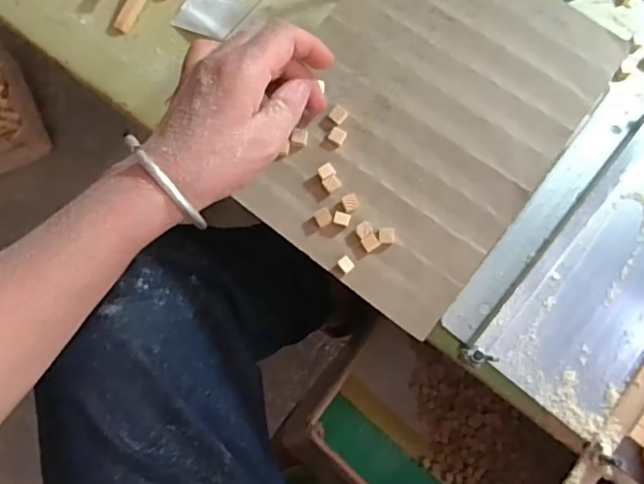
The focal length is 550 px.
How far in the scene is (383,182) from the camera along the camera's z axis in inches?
15.47

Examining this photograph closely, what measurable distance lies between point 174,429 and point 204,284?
11.6cm

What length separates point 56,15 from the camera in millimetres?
522

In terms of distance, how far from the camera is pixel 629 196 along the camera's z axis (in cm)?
39.1

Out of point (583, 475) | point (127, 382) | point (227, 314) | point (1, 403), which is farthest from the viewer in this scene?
point (227, 314)

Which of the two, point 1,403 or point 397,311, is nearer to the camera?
point 1,403

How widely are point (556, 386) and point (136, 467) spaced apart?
29.6cm

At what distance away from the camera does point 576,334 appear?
376mm

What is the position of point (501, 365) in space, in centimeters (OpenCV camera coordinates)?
(12.5, 8.5, 37.5)

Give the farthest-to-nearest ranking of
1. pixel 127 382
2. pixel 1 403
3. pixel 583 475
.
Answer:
pixel 127 382, pixel 583 475, pixel 1 403

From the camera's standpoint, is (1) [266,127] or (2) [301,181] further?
(2) [301,181]

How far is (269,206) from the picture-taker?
0.393 metres

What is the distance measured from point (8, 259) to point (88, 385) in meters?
0.122

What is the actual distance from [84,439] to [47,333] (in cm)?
11.8

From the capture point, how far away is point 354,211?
0.390 meters

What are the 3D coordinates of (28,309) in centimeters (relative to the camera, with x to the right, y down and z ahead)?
(-15.5, 3.5, 30.1)

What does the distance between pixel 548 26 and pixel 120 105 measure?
37.4 cm

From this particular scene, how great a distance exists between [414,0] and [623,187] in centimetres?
21.2

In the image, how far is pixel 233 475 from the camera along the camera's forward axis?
1.373 ft

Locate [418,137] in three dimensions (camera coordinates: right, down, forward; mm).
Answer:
(72, -77, 398)

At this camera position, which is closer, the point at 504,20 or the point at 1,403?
the point at 1,403

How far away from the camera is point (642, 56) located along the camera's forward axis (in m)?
0.501

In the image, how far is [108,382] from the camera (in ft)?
1.276
